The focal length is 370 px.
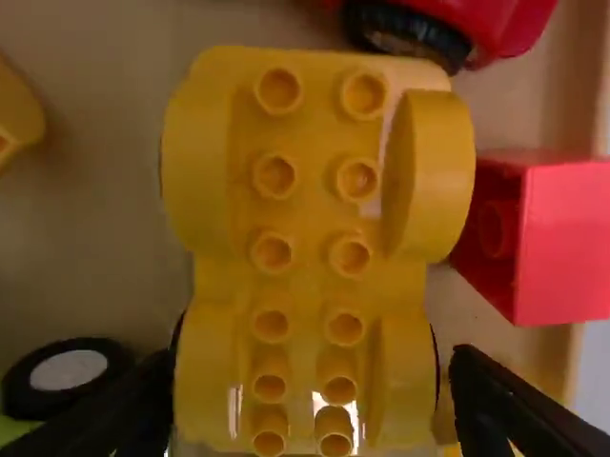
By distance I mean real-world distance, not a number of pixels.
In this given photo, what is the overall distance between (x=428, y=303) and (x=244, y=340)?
5.4 centimetres

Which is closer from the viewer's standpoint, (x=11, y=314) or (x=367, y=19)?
(x=367, y=19)

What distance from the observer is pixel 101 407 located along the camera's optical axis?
64 mm

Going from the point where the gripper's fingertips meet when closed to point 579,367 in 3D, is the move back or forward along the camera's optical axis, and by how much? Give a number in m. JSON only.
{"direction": "forward", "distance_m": 0.019}

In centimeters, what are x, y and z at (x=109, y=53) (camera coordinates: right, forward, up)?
(-4.9, 8.8, 4.3)

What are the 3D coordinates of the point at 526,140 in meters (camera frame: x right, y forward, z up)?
(0.054, 0.093, 0.023)

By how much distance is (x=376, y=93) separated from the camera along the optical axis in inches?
2.61

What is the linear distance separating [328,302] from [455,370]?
0.129 feet

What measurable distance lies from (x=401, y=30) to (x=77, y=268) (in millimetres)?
101

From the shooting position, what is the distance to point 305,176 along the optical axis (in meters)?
0.072

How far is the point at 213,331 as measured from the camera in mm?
76

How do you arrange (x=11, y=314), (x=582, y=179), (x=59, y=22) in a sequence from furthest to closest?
(x=11, y=314) > (x=59, y=22) > (x=582, y=179)

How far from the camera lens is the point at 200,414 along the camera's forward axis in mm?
75

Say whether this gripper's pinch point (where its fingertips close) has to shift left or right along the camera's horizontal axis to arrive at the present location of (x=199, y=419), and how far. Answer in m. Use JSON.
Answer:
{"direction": "left", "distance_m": 0.024}

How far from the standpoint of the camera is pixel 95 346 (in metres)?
0.105

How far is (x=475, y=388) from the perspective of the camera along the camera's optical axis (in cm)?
8.0

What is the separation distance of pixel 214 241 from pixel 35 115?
0.180 ft

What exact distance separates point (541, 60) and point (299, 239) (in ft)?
0.239

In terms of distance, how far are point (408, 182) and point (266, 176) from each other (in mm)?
26

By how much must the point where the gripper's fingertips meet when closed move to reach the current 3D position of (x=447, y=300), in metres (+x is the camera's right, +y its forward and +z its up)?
(0.038, 0.011, 0.015)

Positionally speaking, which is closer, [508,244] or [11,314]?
[508,244]

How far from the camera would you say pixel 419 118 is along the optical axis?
6.5 centimetres

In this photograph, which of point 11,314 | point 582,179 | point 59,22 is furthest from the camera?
point 11,314

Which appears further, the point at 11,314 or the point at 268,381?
the point at 11,314

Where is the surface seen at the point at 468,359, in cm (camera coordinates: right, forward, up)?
(3.5, 8.4, -2.9)

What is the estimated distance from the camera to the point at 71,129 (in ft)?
0.304

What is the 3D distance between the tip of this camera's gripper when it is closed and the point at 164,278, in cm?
4.8
